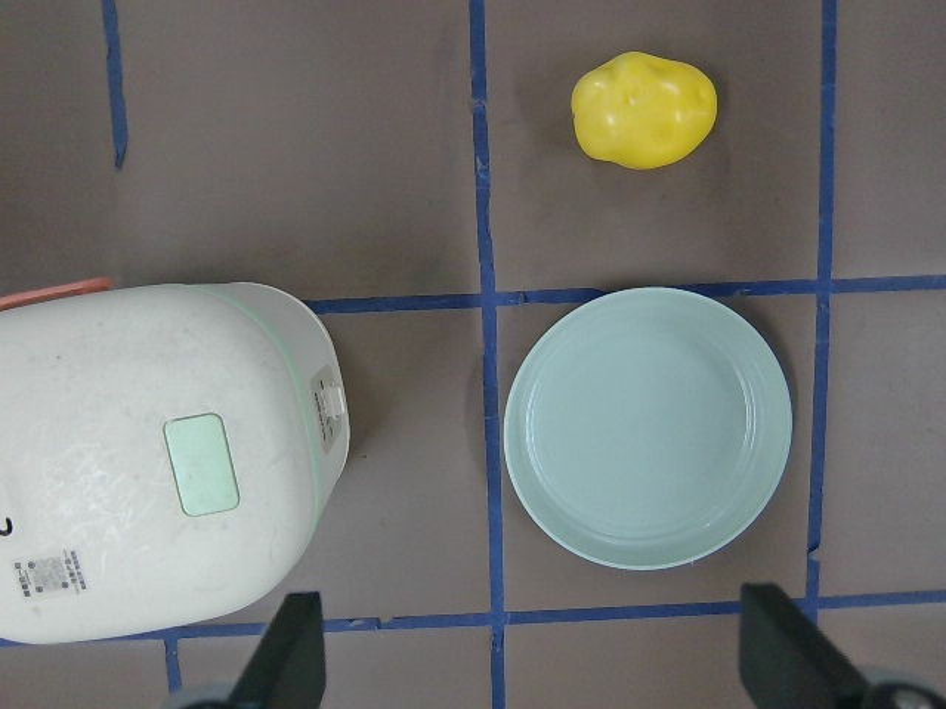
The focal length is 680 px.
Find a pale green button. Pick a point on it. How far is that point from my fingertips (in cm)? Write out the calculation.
Where the fingertips would meet: pixel (528, 606), depth ≈ 16.0 cm
Pale green button: pixel (198, 449), depth ≈ 30.5 cm
Forward = object depth - fingertip depth = 30.5 - 16.0 = 14.5 cm
Right of the fingertips ≈ -13.7 cm
Down from the fingertips ≈ -1.5 cm
Total distance = √(forward² + right² + down²) = √(14.5² + (-13.7)² + (-1.5)²) = 20.0 cm
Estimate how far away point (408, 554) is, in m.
0.510
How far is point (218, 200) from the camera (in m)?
0.473
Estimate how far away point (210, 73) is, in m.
0.461
